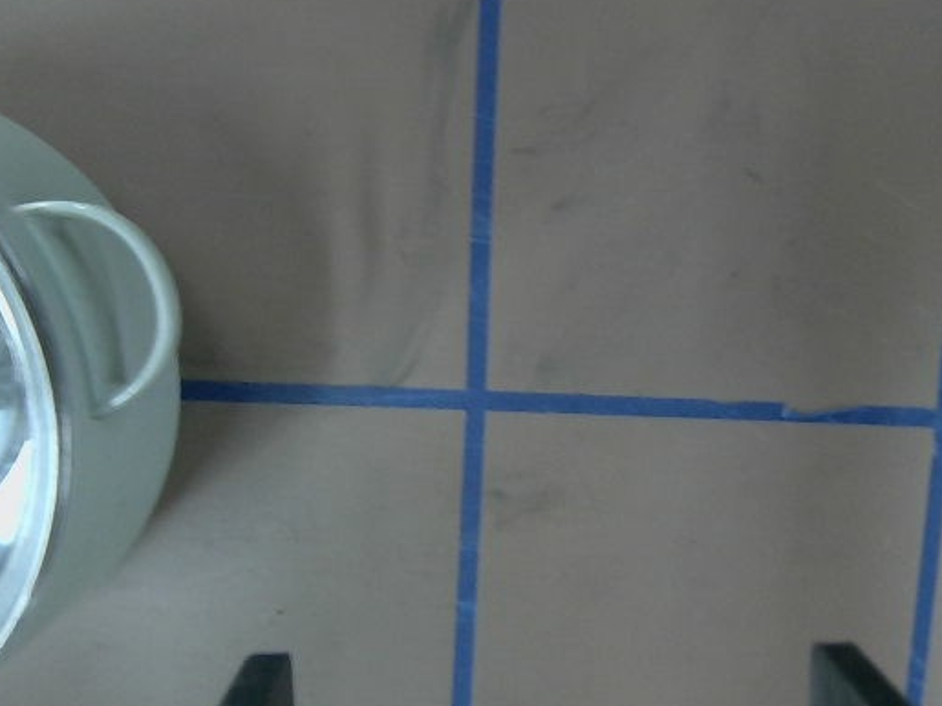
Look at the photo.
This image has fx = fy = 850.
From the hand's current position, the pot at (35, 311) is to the left.
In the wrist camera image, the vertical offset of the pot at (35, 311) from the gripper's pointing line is 6.2 cm up.
